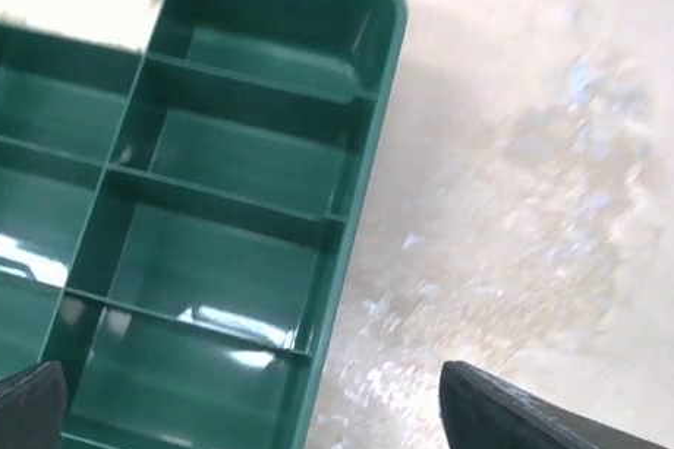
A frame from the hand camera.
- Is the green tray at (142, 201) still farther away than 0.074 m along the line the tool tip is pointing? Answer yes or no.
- yes
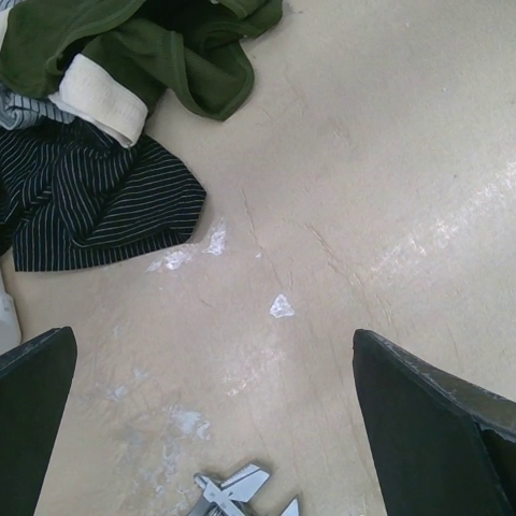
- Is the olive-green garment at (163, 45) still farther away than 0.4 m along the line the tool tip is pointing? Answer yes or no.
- no
